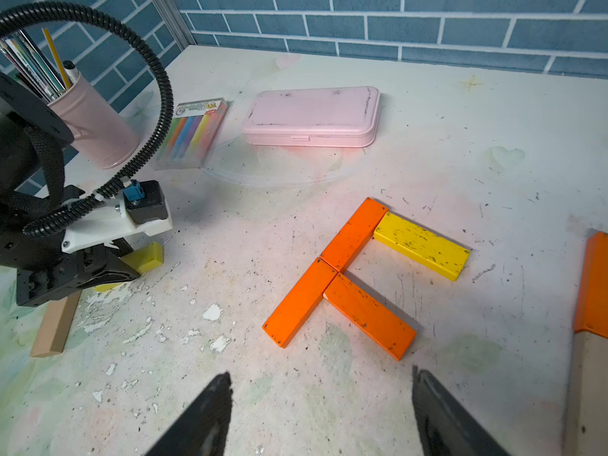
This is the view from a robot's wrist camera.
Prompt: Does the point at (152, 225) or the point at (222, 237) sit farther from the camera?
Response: point at (222, 237)

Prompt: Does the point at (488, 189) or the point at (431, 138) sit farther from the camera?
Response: point at (431, 138)

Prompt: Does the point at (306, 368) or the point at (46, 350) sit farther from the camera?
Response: point at (46, 350)

